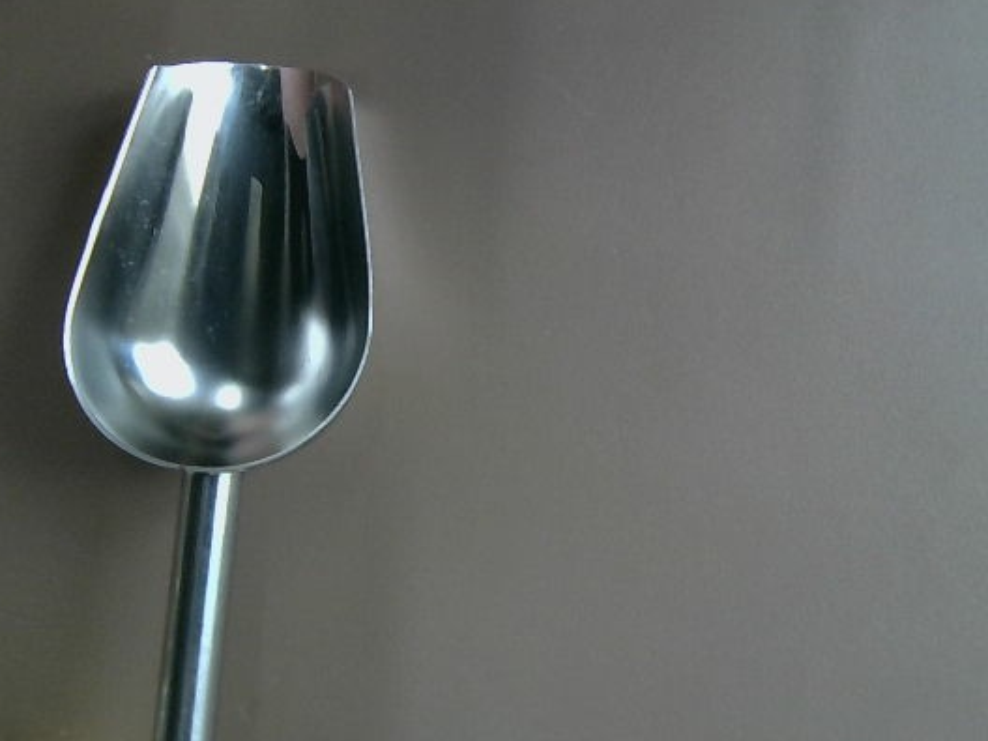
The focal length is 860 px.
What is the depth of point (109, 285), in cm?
28.6
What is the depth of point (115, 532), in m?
0.32
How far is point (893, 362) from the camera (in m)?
0.34
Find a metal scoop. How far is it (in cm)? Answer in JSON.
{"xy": [217, 337], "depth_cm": 29.9}
